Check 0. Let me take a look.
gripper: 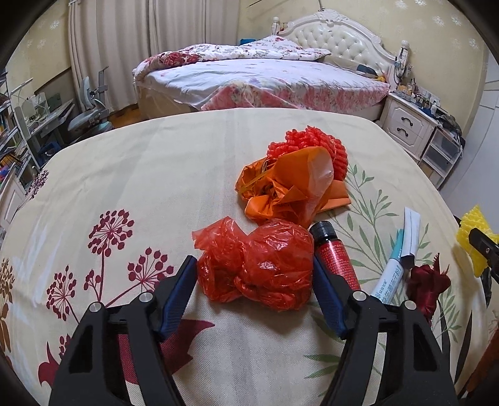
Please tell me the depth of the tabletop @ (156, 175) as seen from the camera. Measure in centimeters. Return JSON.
{"estimate_cm": 19.5}
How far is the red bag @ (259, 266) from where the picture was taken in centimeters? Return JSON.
{"estimate_cm": 9.4}
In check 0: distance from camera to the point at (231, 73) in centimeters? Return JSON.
{"estimate_cm": 55.7}
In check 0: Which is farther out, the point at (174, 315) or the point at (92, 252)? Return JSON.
{"estimate": "point at (92, 252)"}
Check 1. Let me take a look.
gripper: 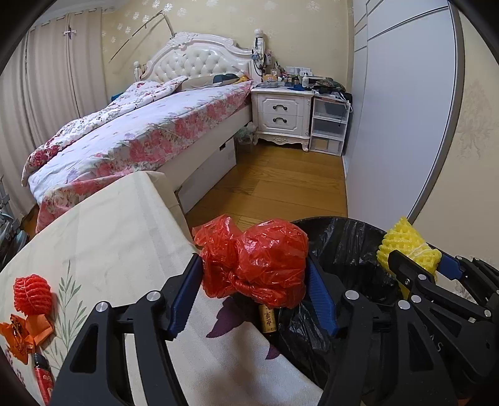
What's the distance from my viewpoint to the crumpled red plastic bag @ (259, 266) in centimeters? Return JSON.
{"estimate_cm": 9.3}
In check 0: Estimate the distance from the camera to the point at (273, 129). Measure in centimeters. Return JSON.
{"estimate_cm": 26.3}
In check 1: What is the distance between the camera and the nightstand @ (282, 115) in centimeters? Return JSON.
{"estimate_cm": 151.4}
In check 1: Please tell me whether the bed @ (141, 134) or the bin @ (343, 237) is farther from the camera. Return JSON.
{"estimate": "bed"}
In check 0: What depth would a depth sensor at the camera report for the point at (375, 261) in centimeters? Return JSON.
{"estimate_cm": 13.5}
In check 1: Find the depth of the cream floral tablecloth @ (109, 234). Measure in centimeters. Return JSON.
{"estimate_cm": 19.4}
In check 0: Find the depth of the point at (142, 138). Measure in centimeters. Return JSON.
{"estimate_cm": 25.2}
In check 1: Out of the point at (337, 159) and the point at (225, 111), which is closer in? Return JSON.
{"estimate": "point at (225, 111)"}
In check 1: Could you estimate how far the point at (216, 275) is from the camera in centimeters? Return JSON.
{"estimate_cm": 10.8}
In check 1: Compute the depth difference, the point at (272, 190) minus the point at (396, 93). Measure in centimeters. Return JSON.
{"estimate_cm": 85.3}
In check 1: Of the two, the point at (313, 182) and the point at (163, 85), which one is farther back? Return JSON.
{"estimate": "point at (163, 85)"}
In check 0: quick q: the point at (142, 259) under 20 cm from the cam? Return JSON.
{"estimate": true}
